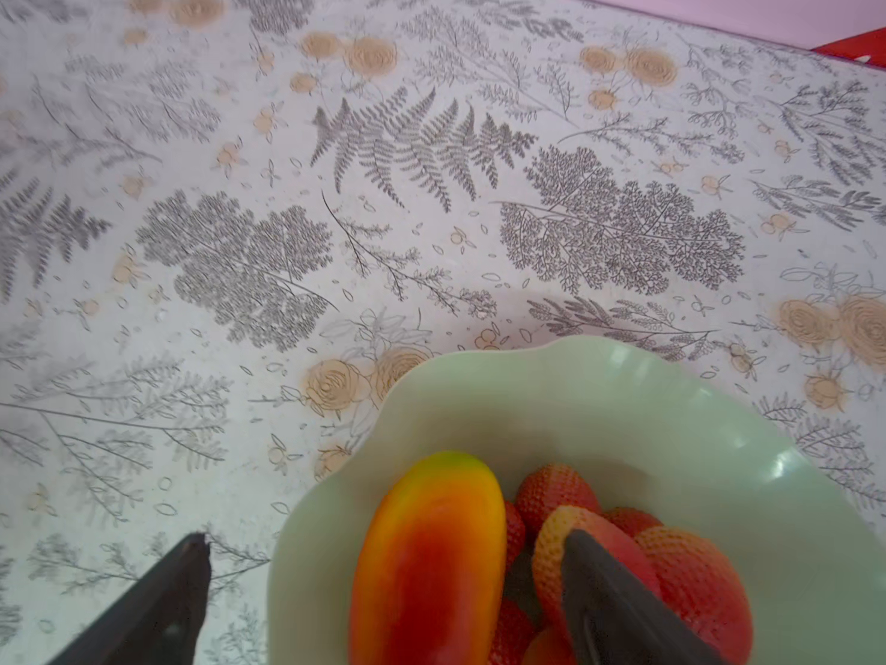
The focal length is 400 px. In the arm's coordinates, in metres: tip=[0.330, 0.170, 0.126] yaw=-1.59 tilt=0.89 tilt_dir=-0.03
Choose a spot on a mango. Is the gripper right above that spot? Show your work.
Mango: at (430, 565)
Spot straight below the gripper: (380, 548)
Offset right in the picture ≈ 0.015 m
Offset up in the picture ≈ -0.004 m
Picture right, in the arm's axes = (cos(yaw), sin(yaw)) = (cos(-1.59), sin(-1.59)) = (-0.019, -1.000)
Picture up, in the arm's axes = (-sin(yaw), cos(yaw)) = (1.000, -0.019)
Move = offset right * picture right + offset up * picture up = 0.015 * (-0.019, -1.000) + (-0.004) * (1.000, -0.019) = (-0.004, -0.015) m
Target = tip + move = (0.330, 0.170) + (-0.004, -0.015) = (0.326, 0.155) m
Distance to move = sqrt((-0.004)^2 + (-0.015)^2) = 0.016 m
Lined up (within 0.02 m)? 0.016 < 0.02, so yes
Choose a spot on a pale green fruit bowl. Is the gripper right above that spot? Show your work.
Pale green fruit bowl: at (582, 402)
Spot straight below the gripper: (380, 548)
Offset right in the picture ≈ 0.086 m
Offset up in the picture ≈ 0.051 m
Picture right, in the arm's axes = (cos(yaw), sin(yaw)) = (cos(-1.59), sin(-1.59)) = (-0.019, -1.000)
Picture up, in the arm's axes = (-sin(yaw), cos(yaw)) = (1.000, -0.019)
Move = offset right * picture right + offset up * picture up = 0.086 * (-0.019, -1.000) + 0.051 * (1.000, -0.019) = (0.049, -0.087) m
Target = tip + move = (0.330, 0.170) + (0.049, -0.087) = (0.379, 0.083) m
Distance to move = sqrt(0.049^2 + (-0.087)^2) = 0.100 m
Lined up (within 0.02 m)? 0.100 >= 0.02, so no
